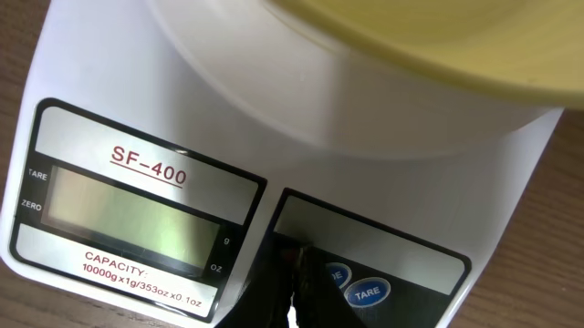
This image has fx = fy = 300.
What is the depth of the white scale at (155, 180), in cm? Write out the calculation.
True span ≈ 15.1 cm
Opposite edges: (17, 126), (493, 249)
Apparent span = √((493 - 17)² + (249 - 126)²) = 492 px
Distance = focal length · true span / apparent span = 300 · 15.1 / 492 = 9.2 cm
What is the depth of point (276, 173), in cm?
8.9
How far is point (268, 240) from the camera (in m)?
0.09
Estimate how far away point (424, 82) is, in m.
0.08
